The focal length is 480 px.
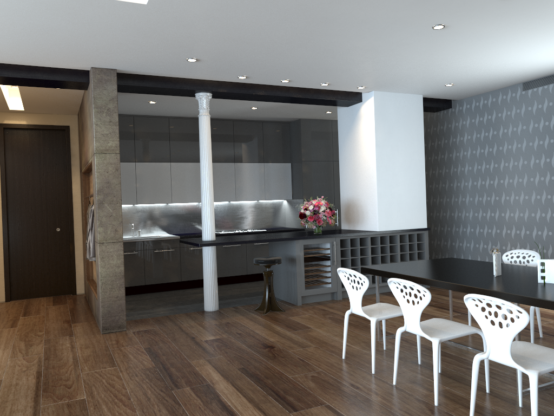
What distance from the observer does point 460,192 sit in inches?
314

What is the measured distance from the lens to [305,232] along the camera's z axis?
7.50 m

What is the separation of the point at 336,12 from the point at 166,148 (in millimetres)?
5005

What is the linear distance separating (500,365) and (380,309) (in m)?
1.05

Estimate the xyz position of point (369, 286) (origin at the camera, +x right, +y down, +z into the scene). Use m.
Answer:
(1.36, 1.15, 7.03)

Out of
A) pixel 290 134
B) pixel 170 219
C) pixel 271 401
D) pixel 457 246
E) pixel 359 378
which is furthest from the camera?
pixel 290 134

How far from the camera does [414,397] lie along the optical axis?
11.0ft

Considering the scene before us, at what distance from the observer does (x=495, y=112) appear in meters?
7.28

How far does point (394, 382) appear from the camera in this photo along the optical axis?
3609mm

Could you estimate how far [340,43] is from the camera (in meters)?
4.88

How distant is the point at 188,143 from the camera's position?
28.1 feet

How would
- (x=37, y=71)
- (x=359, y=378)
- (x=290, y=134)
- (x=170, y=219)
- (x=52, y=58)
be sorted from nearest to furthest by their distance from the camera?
(x=359, y=378) → (x=52, y=58) → (x=37, y=71) → (x=170, y=219) → (x=290, y=134)

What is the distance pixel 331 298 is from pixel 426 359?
272 cm

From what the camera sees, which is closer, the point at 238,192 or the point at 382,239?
the point at 382,239

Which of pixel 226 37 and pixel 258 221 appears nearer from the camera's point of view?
pixel 226 37

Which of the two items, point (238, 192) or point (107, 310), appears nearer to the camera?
point (107, 310)

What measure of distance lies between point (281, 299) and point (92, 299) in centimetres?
261

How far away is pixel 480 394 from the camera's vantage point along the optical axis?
11.1 feet

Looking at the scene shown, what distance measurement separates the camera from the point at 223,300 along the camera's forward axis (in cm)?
708

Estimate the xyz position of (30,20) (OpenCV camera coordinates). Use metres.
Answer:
(-2.06, -1.57, 4.02)

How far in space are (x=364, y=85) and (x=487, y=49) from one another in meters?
1.82

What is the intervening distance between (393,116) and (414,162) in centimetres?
79

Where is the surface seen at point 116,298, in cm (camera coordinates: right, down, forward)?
(-183, 103, 546)
